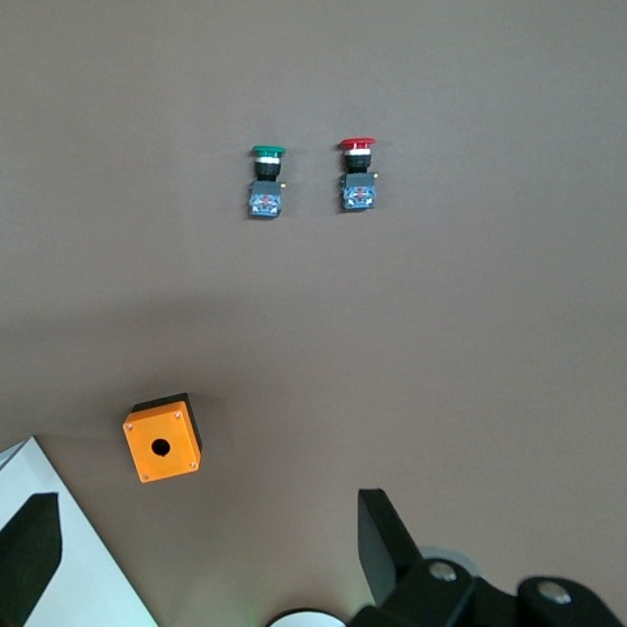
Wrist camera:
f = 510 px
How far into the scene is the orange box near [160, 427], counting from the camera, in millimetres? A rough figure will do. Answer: 591 millimetres
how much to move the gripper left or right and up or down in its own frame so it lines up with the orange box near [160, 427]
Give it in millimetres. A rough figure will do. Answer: left by 83 millimetres and down by 121 millimetres
